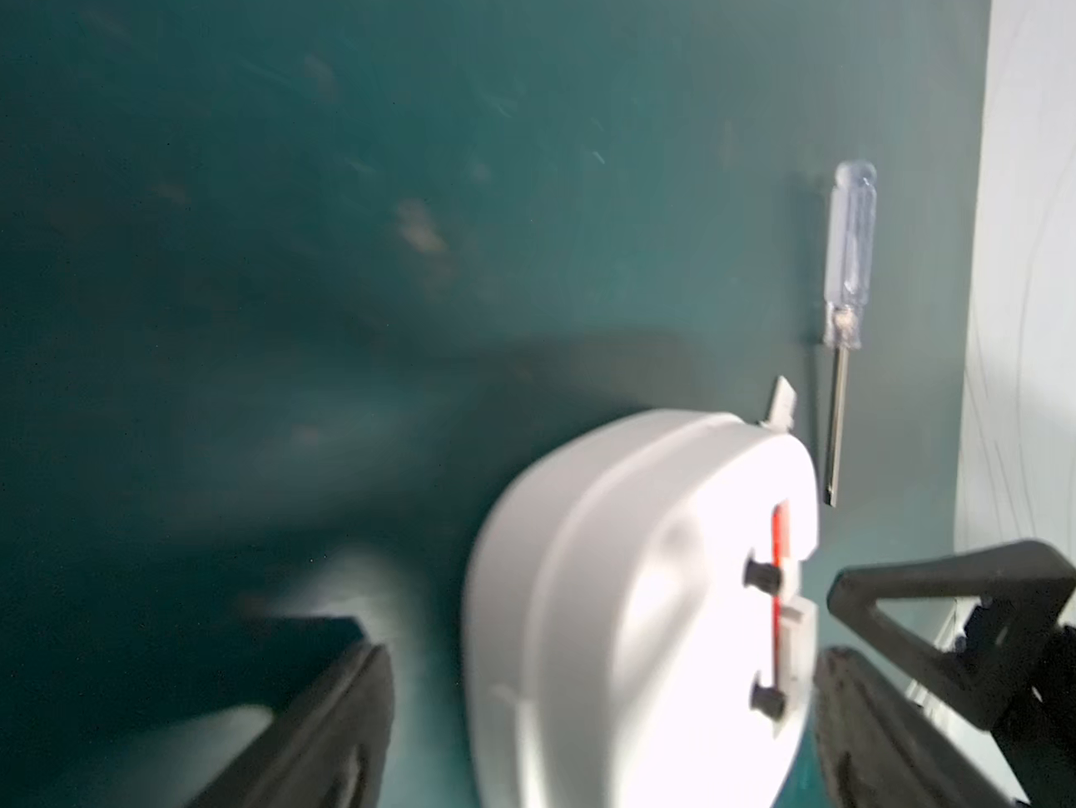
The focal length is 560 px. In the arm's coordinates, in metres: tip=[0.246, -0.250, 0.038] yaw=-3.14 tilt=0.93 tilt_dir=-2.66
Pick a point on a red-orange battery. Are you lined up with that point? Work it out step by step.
Red-orange battery: at (778, 560)
Spot straight below the gripper: (605, 680)
Gap right in the picture ≈ 0.068 m
Gap up in the picture ≈ -0.002 m
Picture right, in the arm's axes = (cos(yaw), sin(yaw)) = (cos(-3.14), sin(-3.14)) = (-1.000, -0.002)
Picture up, in the arm's axes = (-sin(yaw), cos(yaw)) = (0.002, -1.000)
Move = gap right × picture right + gap up × picture up = 0.068 × (-1.000, -0.002) + (-0.002) × (0.002, -1.000) = (-0.068, 0.002) m
Goal = tip + move = (0.246, -0.250) + (-0.068, 0.002) = (0.178, -0.248) m
Length of the move = √((-0.068)² + 0.002²) = 0.068 m
Lined up (within 0.02 m)? 0.068 ≥ 0.02, so no
